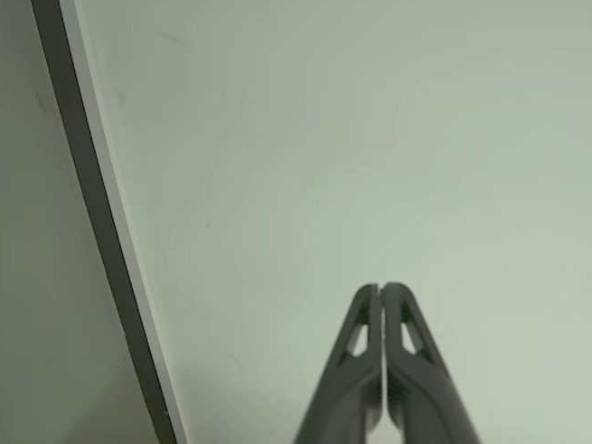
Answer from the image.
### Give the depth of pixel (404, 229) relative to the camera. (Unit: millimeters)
689 millimeters

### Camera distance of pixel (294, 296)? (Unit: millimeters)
775 millimeters

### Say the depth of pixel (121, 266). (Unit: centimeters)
81.0 centimeters

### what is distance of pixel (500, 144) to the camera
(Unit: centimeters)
61.2 centimeters

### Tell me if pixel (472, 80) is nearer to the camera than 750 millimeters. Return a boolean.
True

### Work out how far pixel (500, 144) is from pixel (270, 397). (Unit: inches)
25.1 inches

